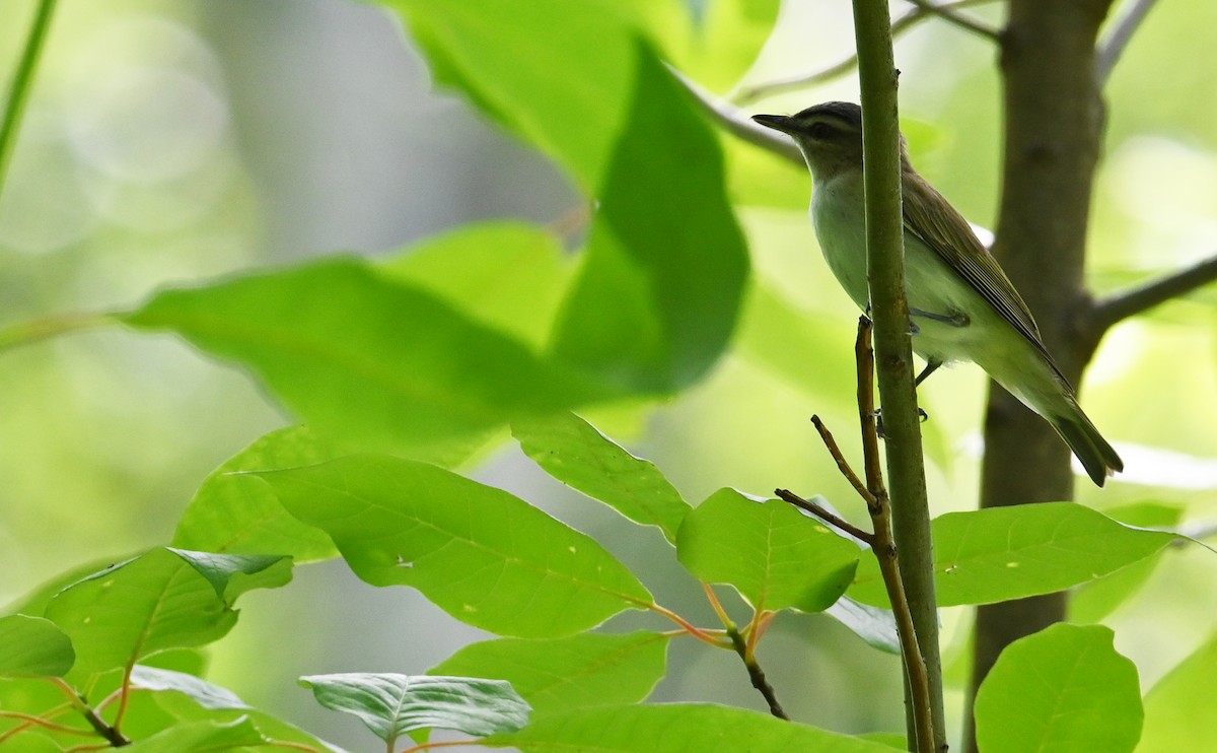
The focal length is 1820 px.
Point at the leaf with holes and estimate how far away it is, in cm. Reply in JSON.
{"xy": [458, 546], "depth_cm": 45.6}
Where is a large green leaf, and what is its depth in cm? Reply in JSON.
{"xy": [365, 353], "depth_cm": 35.9}
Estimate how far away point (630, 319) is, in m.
0.352
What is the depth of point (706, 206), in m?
0.349
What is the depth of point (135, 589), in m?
0.449
